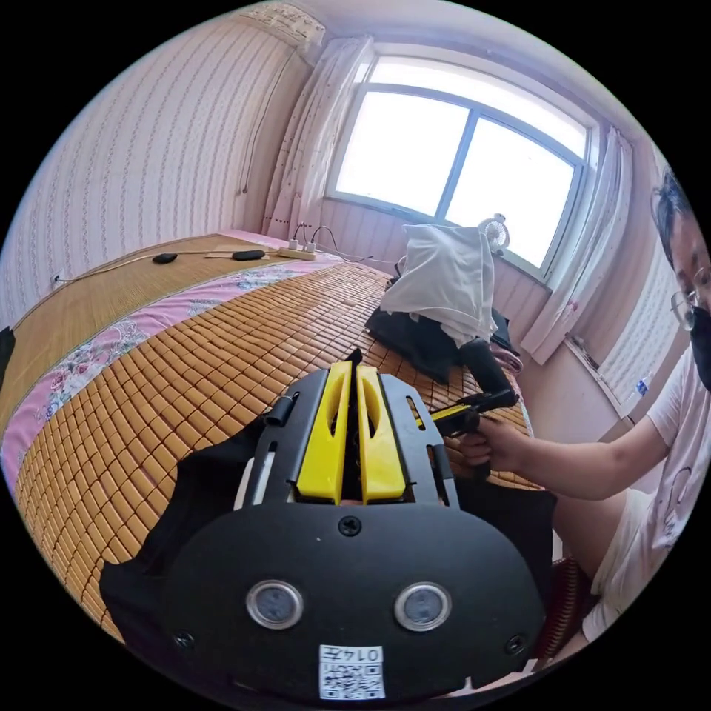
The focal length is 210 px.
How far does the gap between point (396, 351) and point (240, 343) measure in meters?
0.374

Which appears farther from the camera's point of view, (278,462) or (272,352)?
(272,352)

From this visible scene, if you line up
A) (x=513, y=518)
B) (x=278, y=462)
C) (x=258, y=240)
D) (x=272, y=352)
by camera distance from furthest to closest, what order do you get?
(x=258, y=240)
(x=272, y=352)
(x=513, y=518)
(x=278, y=462)

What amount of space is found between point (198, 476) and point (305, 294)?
61.8 cm

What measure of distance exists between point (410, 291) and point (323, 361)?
24.1cm

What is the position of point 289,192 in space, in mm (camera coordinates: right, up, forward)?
(-716, 1688, 1598)

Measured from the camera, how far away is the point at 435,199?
1.567 metres

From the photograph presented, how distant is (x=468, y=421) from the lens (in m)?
0.248

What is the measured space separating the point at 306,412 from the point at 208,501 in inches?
8.70

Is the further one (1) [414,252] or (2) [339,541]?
(1) [414,252]

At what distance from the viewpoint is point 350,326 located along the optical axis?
58.0 centimetres

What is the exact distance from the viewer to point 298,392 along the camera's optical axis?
96 millimetres

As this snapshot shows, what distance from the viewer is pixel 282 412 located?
0.083 metres

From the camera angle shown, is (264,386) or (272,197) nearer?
(264,386)

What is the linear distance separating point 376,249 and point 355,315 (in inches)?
58.07

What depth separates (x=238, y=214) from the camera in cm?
147.8

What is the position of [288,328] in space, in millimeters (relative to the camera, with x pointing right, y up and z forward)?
(-181, 83, 498)

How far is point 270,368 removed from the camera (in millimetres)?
376

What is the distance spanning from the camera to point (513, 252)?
4.451 feet

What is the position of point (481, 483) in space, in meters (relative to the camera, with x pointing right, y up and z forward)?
(0.193, -0.196, 0.266)

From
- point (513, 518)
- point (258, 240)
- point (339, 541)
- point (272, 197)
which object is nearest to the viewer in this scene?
point (339, 541)

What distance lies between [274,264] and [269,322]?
21.95 inches

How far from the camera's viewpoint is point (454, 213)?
5.122ft
